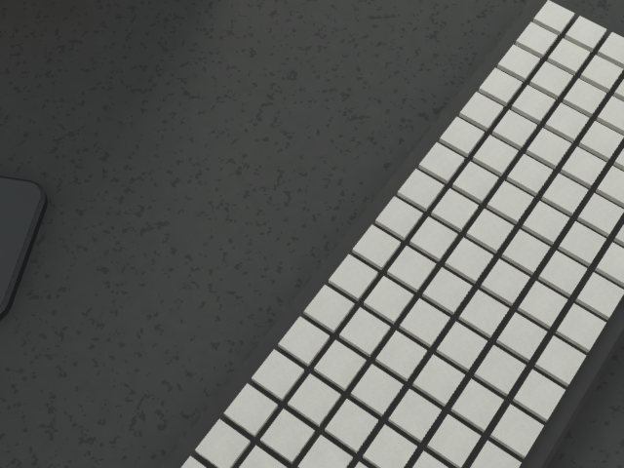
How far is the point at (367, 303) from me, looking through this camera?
40.6 centimetres
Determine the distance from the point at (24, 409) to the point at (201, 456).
8.4 centimetres
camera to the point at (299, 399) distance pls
38.5 centimetres
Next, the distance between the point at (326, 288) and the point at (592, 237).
12.6 centimetres
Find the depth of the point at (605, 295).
40.9 centimetres
